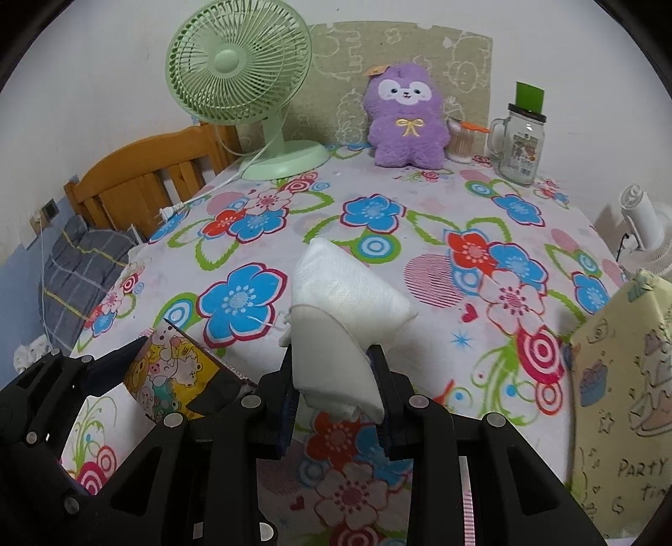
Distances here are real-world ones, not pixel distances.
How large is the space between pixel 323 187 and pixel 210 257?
0.188m

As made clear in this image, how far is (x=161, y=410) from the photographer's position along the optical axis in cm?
9.4

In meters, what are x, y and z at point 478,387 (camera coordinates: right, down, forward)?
(0.097, 0.067, 0.146)

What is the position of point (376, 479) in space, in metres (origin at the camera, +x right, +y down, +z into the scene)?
(0.024, 0.109, 0.117)

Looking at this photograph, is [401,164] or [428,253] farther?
[401,164]

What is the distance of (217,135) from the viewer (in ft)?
1.539

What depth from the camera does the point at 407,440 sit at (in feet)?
0.210

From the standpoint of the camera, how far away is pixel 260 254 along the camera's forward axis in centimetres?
26.2

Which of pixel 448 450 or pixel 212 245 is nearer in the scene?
pixel 448 450

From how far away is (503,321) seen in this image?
0.583ft

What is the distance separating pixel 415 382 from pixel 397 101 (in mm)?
410

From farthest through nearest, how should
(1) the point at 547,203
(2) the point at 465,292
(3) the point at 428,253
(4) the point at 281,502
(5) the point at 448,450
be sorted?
1. (1) the point at 547,203
2. (3) the point at 428,253
3. (2) the point at 465,292
4. (4) the point at 281,502
5. (5) the point at 448,450

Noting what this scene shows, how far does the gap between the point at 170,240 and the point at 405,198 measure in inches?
12.88

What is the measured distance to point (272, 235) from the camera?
0.283 meters

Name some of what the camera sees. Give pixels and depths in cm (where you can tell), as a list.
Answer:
- dark lid [526, 113]
- gold bow [411, 124]: 33.9 cm
- thin white drawstring [260, 321]: 20.1 cm

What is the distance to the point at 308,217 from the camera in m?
0.300

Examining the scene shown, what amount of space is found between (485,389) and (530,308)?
95 mm

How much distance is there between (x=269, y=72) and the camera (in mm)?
243
